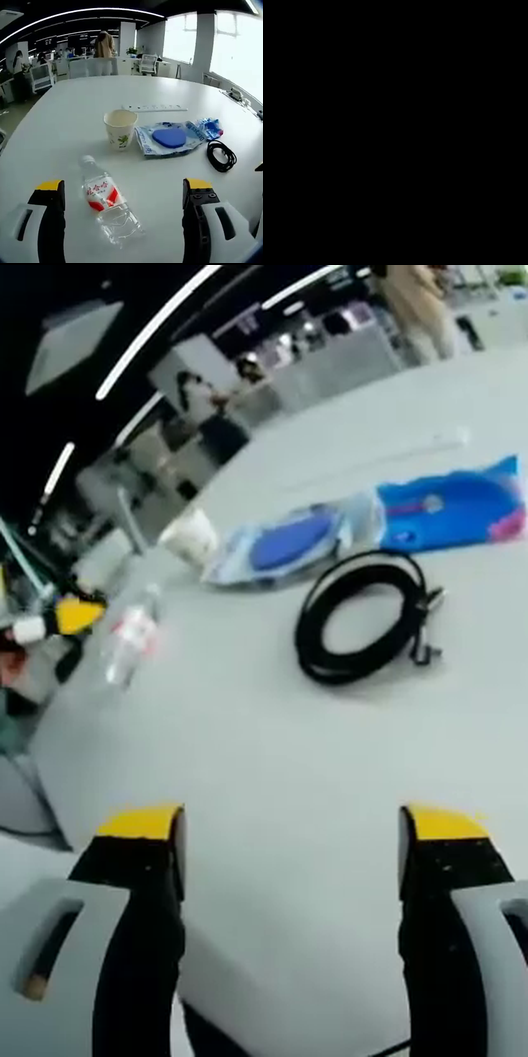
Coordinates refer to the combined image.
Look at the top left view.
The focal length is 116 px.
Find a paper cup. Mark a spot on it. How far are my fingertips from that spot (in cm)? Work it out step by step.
Where the fingertips would meet: pixel (121, 174), depth ≈ 12.4 cm
Paper cup: pixel (120, 129), depth ≈ 22.2 cm
Forward = object depth - fingertip depth = 22.2 - 12.4 = 9.8 cm
Right of the fingertips ≈ -0.3 cm
Down from the fingertips ≈ -5.1 cm
Total distance = √(forward² + right² + down²) = √(9.8² + (-0.3)² + (-5.1)²) = 11.1 cm
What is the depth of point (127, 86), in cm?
64.5
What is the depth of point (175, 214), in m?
0.153
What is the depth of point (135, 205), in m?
0.172
